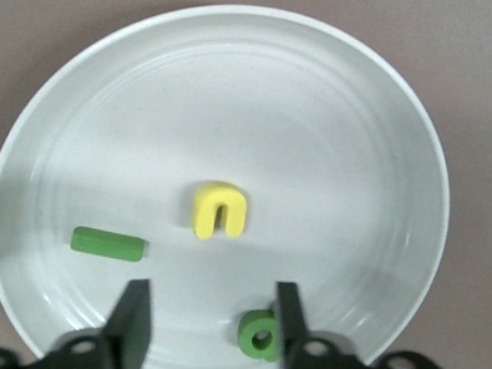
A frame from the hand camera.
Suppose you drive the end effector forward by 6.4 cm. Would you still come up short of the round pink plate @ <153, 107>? not in frame
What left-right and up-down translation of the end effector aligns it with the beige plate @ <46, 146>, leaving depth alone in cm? left: 7.0 and up: 5.1
